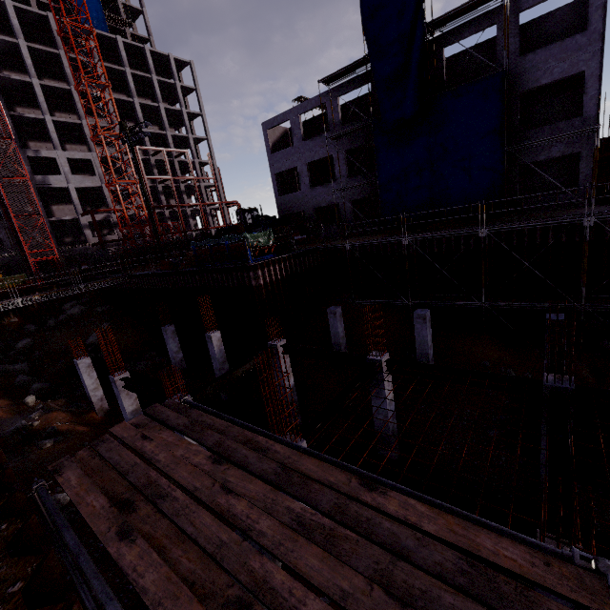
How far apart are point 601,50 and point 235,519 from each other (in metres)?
25.5

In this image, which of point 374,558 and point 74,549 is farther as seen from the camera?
point 74,549

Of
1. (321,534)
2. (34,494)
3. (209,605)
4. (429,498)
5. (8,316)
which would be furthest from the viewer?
(8,316)

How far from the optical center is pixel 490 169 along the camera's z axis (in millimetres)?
18516

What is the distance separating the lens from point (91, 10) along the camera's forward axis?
42.8m

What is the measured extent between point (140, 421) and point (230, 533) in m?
2.04

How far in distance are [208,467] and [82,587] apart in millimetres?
1407

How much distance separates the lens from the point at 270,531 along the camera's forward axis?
1.96 meters

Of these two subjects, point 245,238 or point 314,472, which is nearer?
point 314,472

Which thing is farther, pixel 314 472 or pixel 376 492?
pixel 314 472

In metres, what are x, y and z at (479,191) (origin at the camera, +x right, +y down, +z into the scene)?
(10.98, -7.15, 19.16)

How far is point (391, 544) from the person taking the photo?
1.77 meters

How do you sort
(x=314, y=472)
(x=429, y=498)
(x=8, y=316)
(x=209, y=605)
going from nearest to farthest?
(x=209, y=605) → (x=429, y=498) → (x=314, y=472) → (x=8, y=316)

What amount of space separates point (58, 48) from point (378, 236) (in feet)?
159

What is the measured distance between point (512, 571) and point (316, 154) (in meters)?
29.4

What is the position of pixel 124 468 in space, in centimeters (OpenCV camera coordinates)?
(-164, 149, 277)

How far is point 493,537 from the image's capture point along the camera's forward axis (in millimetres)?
1721

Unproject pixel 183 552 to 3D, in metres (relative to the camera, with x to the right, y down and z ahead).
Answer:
(-0.78, 1.58, 1.95)

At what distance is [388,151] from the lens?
2172 centimetres

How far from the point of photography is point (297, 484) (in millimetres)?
2281

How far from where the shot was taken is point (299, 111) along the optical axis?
26.8 meters

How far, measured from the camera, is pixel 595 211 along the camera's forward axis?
588 inches

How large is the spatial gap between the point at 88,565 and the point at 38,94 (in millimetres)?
53997
